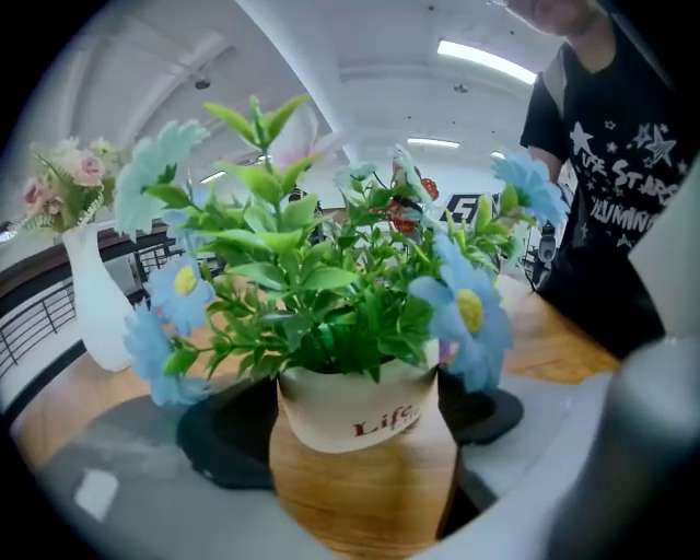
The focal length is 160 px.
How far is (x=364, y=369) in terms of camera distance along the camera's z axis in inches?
3.91

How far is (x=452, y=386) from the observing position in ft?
0.287
